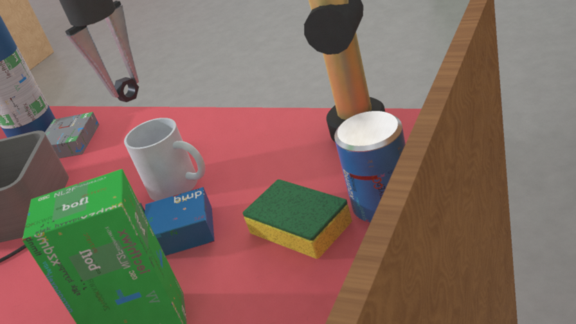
Input: What's the depth of the nut near column 131, row 89 in this frame in centimeters?
Output: 98.0 cm from the camera.
Input: What's the camera depth reading for the mug near column 163, row 158 in centimeters?
Output: 83.9 cm.
Input: The box near column 72, row 134 and the nut near column 131, row 89: distance in centimeters?
Output: Somewhere around 14.9 cm.
Input: Quick one: depth of the box near column 72, row 134 in centimeters?
Output: Somewhere near 105.1 cm.
Input: Work out how far the spot at pixel column 71, row 146 is from the camera's viewpoint. Give it in centimeters.
Output: Maybe 103.8 cm.
Input: Estimate the distance between the camera and the spot at pixel column 370, row 194. Give it in centimeters.
Output: Its depth is about 70.4 cm.
Input: Is the spot at pixel column 81, row 322 nearer to the camera than the spot at pixel column 399, row 162, or the other way round?
Output: Should be the spot at pixel column 399, row 162.
Input: Given the spot at pixel column 559, row 134 and the spot at pixel column 33, row 157, return the one farther from the camera.
Output: The more distant is the spot at pixel column 559, row 134.
